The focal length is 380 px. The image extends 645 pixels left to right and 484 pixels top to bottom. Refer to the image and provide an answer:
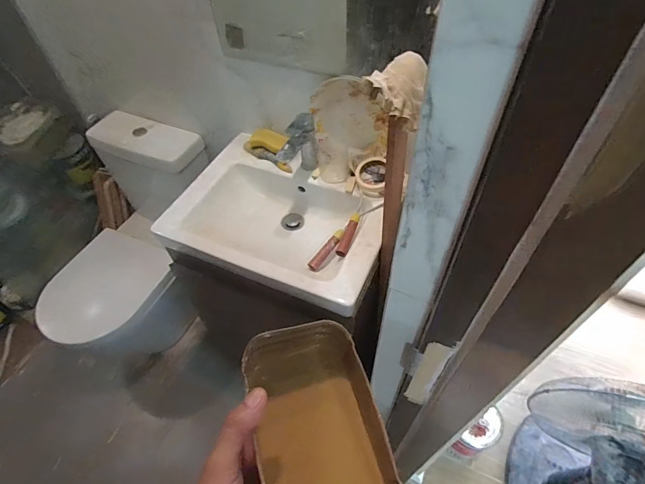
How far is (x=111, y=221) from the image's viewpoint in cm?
158.7

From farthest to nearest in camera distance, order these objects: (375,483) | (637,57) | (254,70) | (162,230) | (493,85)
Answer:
1. (254,70)
2. (162,230)
3. (375,483)
4. (493,85)
5. (637,57)

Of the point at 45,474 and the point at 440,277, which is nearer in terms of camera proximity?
the point at 440,277

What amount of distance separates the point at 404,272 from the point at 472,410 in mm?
272

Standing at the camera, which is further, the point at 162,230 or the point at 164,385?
the point at 164,385

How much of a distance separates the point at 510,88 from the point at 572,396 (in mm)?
1218

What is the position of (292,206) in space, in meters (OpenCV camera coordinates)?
(-0.088, -0.104, 1.102)

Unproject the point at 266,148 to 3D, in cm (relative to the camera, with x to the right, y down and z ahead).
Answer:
(-16.6, -27.4, 112.0)

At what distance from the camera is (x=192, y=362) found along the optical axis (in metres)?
1.705

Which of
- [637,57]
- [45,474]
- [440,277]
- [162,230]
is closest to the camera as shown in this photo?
[637,57]

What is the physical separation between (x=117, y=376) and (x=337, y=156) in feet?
4.292

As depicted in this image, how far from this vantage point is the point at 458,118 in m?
0.259

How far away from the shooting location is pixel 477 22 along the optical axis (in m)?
0.212

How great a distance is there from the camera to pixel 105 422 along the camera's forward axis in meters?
1.543

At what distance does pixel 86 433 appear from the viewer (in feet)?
4.992

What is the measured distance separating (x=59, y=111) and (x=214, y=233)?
4.387ft

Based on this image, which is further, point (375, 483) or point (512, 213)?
point (375, 483)

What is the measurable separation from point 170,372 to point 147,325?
330mm

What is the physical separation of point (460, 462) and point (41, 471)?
156.6 centimetres

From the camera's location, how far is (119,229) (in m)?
1.637

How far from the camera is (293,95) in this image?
1.331 metres

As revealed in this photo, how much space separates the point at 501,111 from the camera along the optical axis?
242 mm

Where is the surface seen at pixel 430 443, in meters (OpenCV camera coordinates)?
(0.209, 0.390, 0.741)
